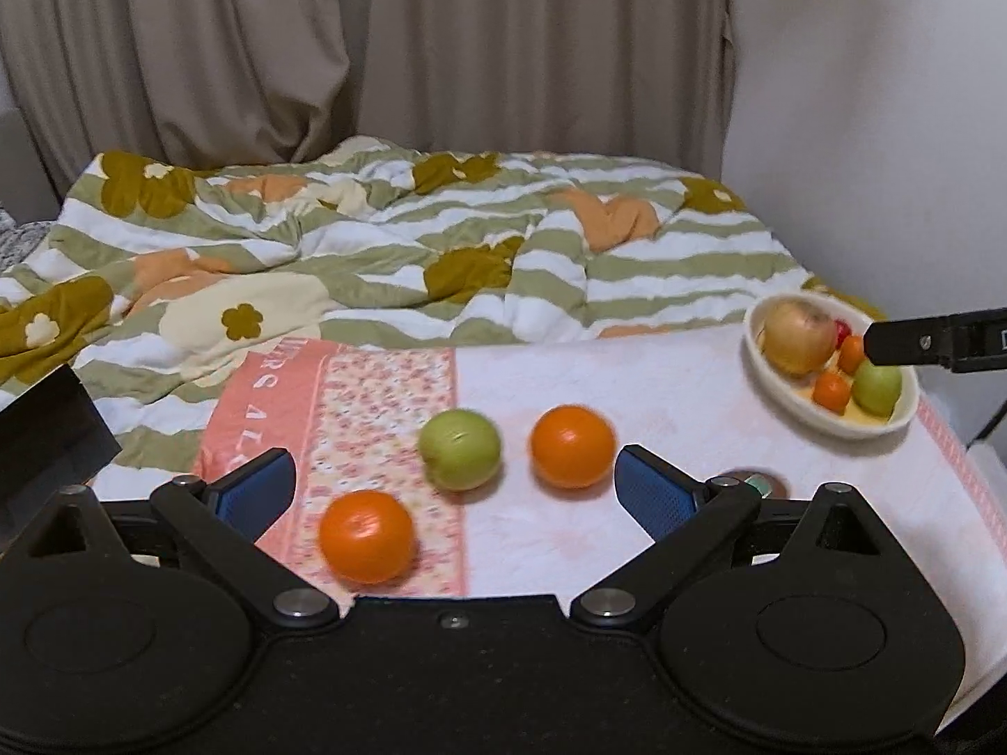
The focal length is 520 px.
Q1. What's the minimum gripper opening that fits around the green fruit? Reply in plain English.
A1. The green fruit has a width of 5.1 cm.

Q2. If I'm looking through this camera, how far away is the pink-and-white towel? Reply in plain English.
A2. The range from the camera to the pink-and-white towel is 41.4 cm.

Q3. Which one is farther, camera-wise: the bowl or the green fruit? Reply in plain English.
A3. Comparing the bowl with the green fruit, the object at greater depth is the bowl.

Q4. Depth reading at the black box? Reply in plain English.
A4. The camera's distance to the black box comes out to 56.9 cm.

